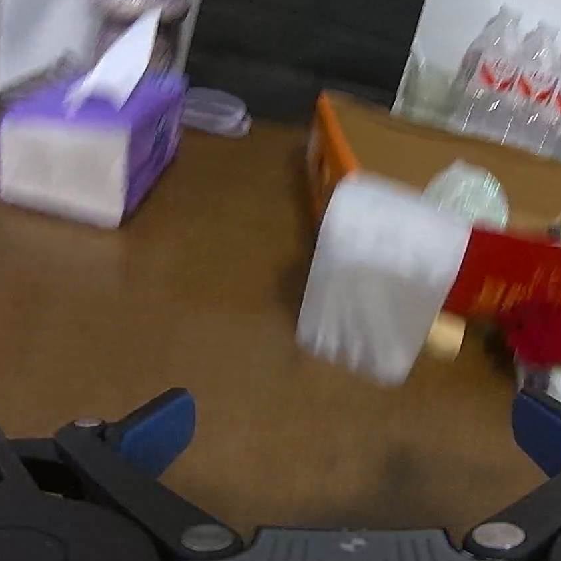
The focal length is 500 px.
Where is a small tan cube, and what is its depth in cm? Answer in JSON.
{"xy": [447, 337], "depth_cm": 27.0}
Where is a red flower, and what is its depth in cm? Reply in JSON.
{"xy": [547, 333], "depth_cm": 26.0}
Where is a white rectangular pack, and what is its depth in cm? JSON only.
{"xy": [377, 283], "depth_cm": 21.7}
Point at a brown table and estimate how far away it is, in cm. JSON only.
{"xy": [57, 303], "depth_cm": 21.9}
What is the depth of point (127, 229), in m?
0.291
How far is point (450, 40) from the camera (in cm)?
63.7
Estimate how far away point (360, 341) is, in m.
0.234
